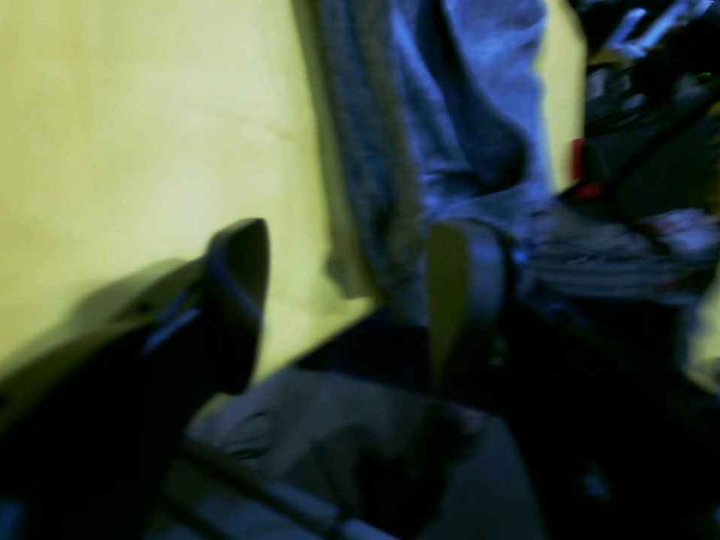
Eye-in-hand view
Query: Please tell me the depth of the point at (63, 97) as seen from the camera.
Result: Approximately 10 cm.
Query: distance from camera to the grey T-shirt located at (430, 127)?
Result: Depth: 18 cm.
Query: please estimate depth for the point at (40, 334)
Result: 9 cm.
